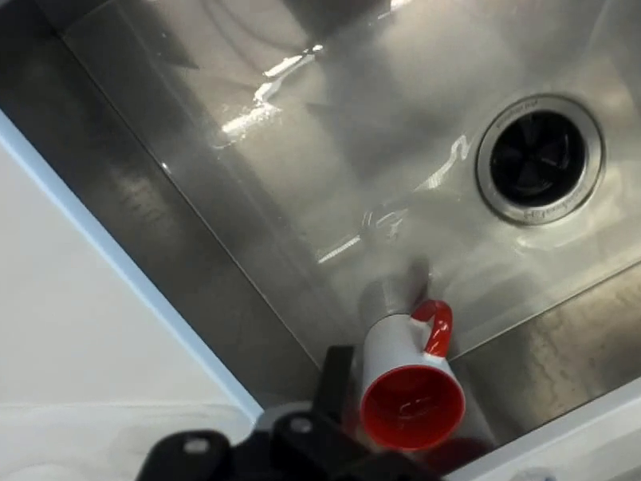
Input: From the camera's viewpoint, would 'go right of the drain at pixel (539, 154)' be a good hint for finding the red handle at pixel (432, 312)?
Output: no
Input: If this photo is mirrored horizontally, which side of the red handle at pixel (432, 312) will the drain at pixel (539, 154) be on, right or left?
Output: left
